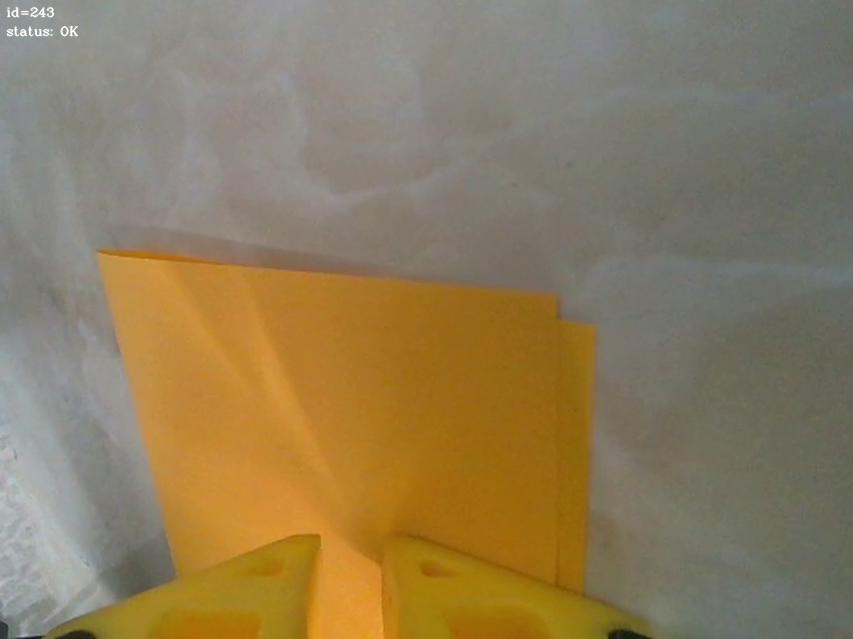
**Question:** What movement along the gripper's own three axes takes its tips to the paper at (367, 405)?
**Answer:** right by 0.1 centimetres, up by 2.6 centimetres, forward by 0.4 centimetres

